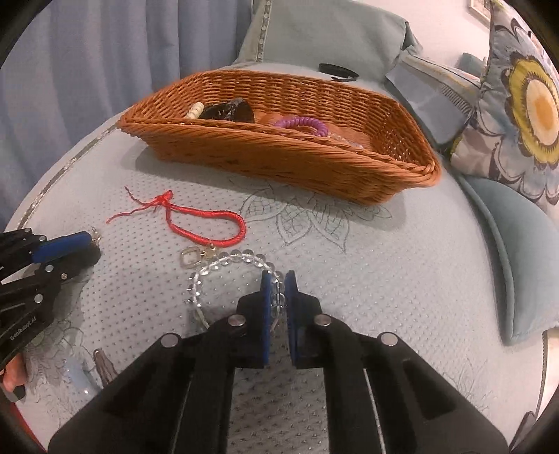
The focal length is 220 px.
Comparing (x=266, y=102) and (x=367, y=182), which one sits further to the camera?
(x=266, y=102)

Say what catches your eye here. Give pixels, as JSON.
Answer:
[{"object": "clear bead bracelet", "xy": [224, 264]}]

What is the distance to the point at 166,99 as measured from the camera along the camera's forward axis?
0.644 ft

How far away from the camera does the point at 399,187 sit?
0.446 ft

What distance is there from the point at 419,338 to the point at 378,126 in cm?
24.3

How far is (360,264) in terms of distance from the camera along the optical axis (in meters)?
0.14

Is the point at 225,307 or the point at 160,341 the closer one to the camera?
the point at 160,341

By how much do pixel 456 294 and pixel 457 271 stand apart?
1.03 inches

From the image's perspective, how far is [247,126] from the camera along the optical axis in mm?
128

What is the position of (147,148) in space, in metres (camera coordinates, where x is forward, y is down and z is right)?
(0.218, -0.096, -0.162)

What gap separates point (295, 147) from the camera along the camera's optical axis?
0.399 feet

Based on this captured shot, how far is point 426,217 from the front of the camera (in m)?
0.19

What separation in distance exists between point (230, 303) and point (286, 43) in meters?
1.13

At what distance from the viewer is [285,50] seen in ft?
2.56

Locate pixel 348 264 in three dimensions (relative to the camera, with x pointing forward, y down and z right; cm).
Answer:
(14.1, 2.6, 4.8)

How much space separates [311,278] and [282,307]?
2.7 centimetres

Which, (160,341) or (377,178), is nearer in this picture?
(160,341)

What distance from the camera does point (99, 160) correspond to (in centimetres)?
20.8
